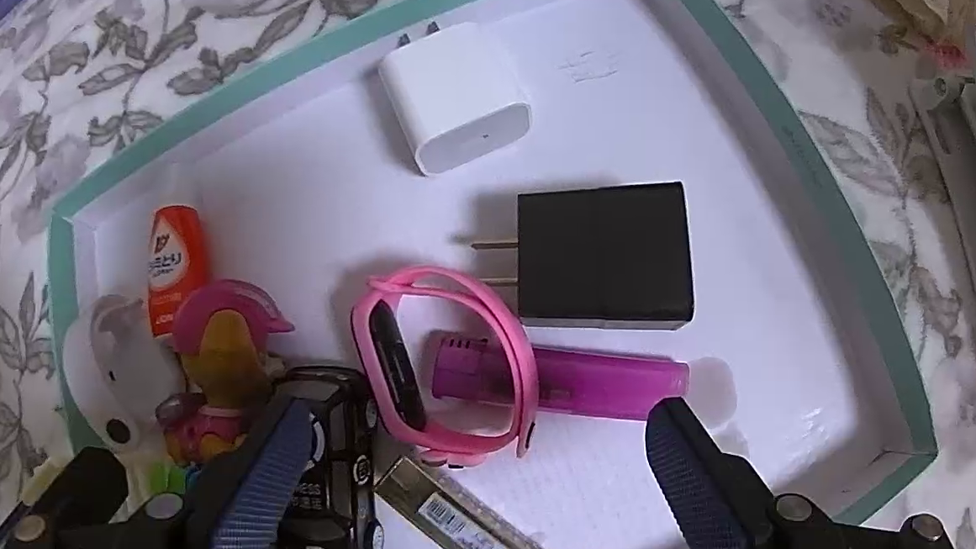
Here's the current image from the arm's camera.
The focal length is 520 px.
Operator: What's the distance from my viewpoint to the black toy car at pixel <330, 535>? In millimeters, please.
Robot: ~137 mm
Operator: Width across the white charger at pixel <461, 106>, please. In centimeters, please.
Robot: ~4.2 cm
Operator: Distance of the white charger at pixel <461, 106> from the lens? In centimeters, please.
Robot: ~16.1 cm
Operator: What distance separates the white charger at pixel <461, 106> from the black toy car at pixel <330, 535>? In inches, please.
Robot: ~5.5 in
